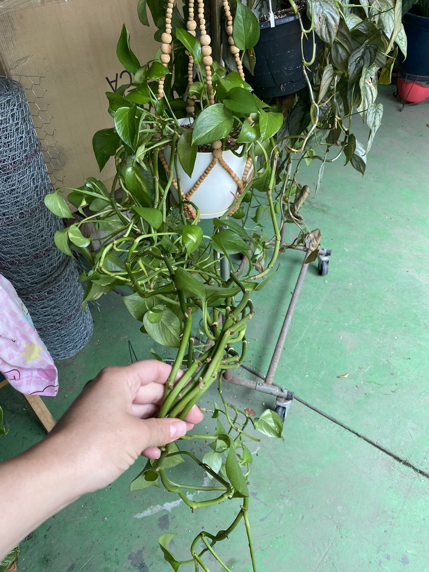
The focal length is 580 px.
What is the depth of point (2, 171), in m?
1.18
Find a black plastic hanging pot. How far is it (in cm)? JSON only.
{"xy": [281, 57], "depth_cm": 106.7}
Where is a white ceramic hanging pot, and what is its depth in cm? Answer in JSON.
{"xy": [212, 184], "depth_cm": 102.9}
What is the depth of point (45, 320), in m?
1.41
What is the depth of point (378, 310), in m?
1.60
